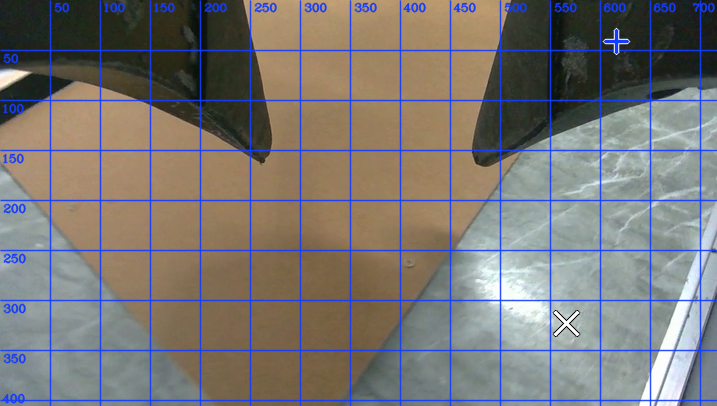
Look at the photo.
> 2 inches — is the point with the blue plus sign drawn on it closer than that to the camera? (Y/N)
N
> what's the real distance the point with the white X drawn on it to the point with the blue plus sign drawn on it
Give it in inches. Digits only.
5.0
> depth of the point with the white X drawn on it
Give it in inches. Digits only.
6.1
